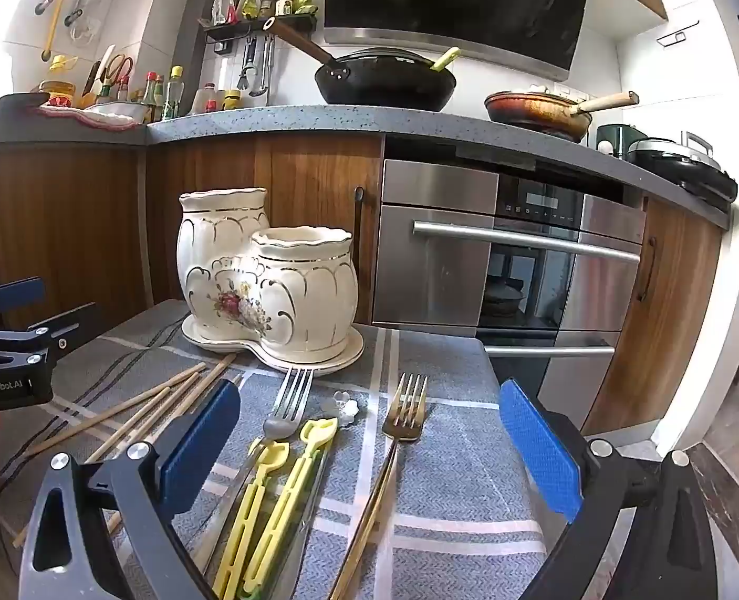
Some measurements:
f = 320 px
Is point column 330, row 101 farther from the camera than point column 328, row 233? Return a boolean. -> True
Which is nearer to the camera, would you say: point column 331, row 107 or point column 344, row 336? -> I'd say point column 344, row 336.
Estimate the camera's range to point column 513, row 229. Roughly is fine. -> Somewhere near 528 mm.
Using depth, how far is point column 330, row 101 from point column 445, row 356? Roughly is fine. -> 695 mm or so.
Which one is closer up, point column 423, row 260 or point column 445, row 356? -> Going with point column 445, row 356.
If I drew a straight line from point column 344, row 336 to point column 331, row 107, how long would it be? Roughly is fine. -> About 375 mm apart.
